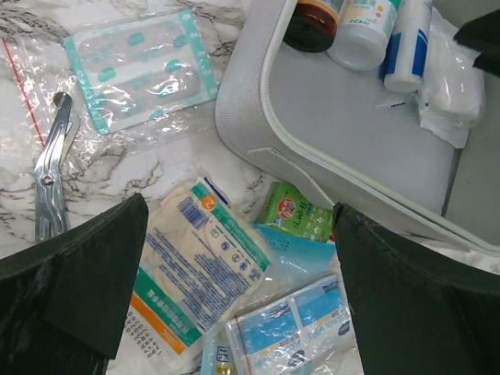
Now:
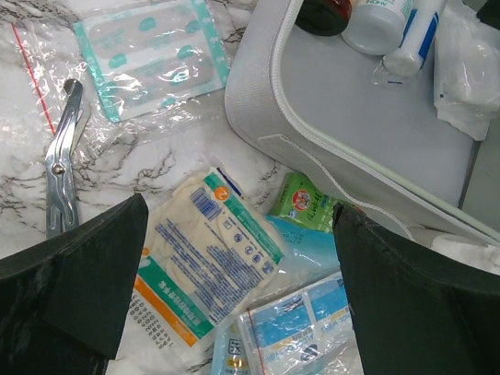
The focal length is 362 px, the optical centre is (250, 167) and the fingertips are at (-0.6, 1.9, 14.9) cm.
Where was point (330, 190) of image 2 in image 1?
[317, 199]
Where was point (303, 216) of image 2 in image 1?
[289, 224]
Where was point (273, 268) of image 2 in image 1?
[259, 275]
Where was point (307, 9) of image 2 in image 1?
[293, 28]
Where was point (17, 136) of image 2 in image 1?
[7, 148]
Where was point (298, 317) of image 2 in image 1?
[285, 323]
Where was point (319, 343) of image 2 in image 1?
[306, 348]
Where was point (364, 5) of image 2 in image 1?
[348, 24]
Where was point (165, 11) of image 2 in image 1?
[153, 26]
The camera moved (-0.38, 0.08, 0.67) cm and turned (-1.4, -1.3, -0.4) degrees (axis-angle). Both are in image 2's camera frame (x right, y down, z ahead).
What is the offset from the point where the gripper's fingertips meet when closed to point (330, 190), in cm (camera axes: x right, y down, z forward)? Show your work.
Match in image 1: (317, 199)
Lens distortion: small
Corrected for the turn = (317, 199) rotated by (1.4, 1.3, 0.4) degrees = (325, 191)
Shift in x = 325 - 330 = -5 px, too small to triangulate
Depth ≈ 24.9 cm
Right of the camera = (x - centre x) * depth / focal length = (330 - 250) * 24.9 / 362 = 5.5 cm
Down from the camera = (y - centre y) * depth / focal length = (190 - 167) * 24.9 / 362 = 1.6 cm
From the fingertips = (right, down, depth) - fingertips = (5.5, 1.6, 24.9) - (-0.6, 1.9, 14.9) = (6.1, -0.3, 10.0) cm
Would the fingertips close on that exact spot? no
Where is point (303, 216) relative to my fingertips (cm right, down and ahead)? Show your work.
Match in image 1: (289, 224)
Lens distortion: small
Corrected for the turn = (289, 224) rotated by (1.4, 1.3, 0.4) degrees = (297, 215)
Shift in x = 297 - 303 = -6 px, too small to triangulate
Depth ≈ 26.3 cm
Right of the camera = (x - centre x) * depth / focal length = (303 - 250) * 26.3 / 362 = 3.9 cm
Down from the camera = (y - centre y) * depth / focal length = (216 - 167) * 26.3 / 362 = 3.6 cm
From the fingertips = (right, down, depth) - fingertips = (3.9, 3.6, 26.3) - (-0.6, 1.9, 14.9) = (4.5, 1.7, 11.4) cm
Would the fingertips close on that exact spot? no
